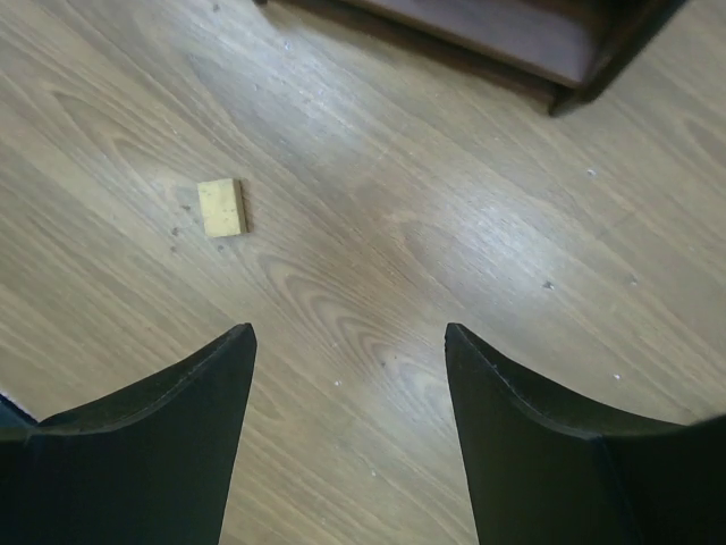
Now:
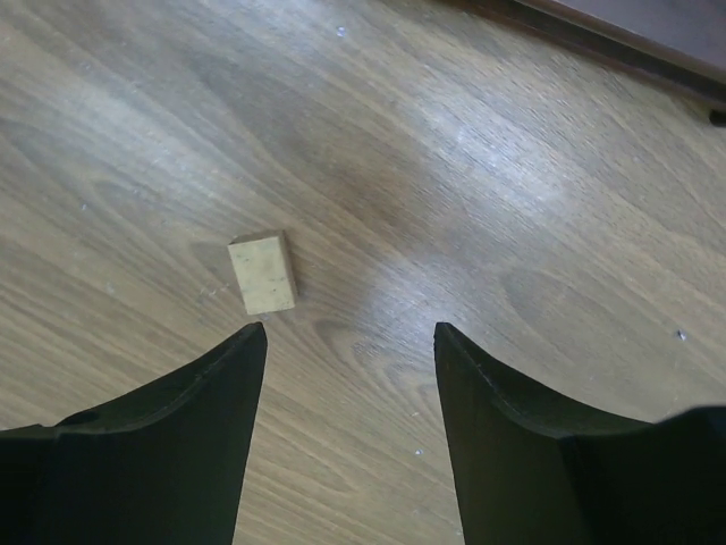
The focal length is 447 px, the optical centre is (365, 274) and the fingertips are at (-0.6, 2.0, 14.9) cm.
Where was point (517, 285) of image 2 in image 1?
[414, 234]
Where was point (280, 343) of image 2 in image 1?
[230, 271]
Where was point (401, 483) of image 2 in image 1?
[322, 413]
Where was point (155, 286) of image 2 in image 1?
[144, 219]
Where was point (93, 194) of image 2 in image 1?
[113, 149]
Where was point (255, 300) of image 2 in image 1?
[212, 226]
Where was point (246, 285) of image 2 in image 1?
[207, 214]
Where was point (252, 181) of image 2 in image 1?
[221, 143]
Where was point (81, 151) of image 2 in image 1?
[108, 118]
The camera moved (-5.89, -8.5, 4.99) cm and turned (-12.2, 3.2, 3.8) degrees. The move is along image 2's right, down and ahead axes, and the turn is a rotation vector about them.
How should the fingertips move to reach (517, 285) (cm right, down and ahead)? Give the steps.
In image 1: (414, 234)
Lens distortion: small
With the camera's turn undone = (414, 234) rotated by (12.2, -3.2, -3.8) degrees = (384, 133)
Shift in y = 133 - 285 = -152 px
Pixels from centre = 133 - 274 = -141 px
Depth = (focal length * move down - pixels from centre * move ahead) / shift = (447 * (-8.5) - (-141) * 4.99) / (-152) = (-3799.5 - (-703.59)) / (-152) = -3095.91 / (-152) = 20.4 cm
Right of the camera = (x - centre x) * depth / focal length = (517 - 365) * 20.4 / 447 = 6.9 cm
Down from the camera = (y - centre y) * depth / focal length = (285 - 274) * 20.4 / 447 = 0.5 cm
From the fingertips = (right, down, depth) - fingertips = (6.9, 0.5, 20.4) - (-0.6, 2.0, 14.9) = (7.5, -1.5, 5.5) cm
Between the fingers? no
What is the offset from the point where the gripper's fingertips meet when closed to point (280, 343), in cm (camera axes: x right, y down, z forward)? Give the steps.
In image 1: (230, 271)
Lens distortion: small
With the camera's turn undone = (230, 271) rotated by (12.2, -3.2, -3.8) degrees = (196, 184)
Shift in y = 184 - 343 = -159 px
Pixels from centre = 184 - 274 = -90 px
Depth = (focal length * move down - pixels from centre * move ahead) / shift = (447 * (-8.5) - (-90) * 4.99) / (-159) = (-3799.5 - (-449.1)) / (-159) = -3350.4 / (-159) = 21.1 cm
Right of the camera = (x - centre x) * depth / focal length = (280 - 365) * 21.1 / 447 = -4.0 cm
Down from the camera = (y - centre y) * depth / focal length = (343 - 274) * 21.1 / 447 = 3.3 cm
From the fingertips = (right, down, depth) - fingertips = (-4.0, 3.3, 21.1) - (-0.6, 2.0, 14.9) = (-3.4, 1.3, 6.2) cm
Between the fingers? no
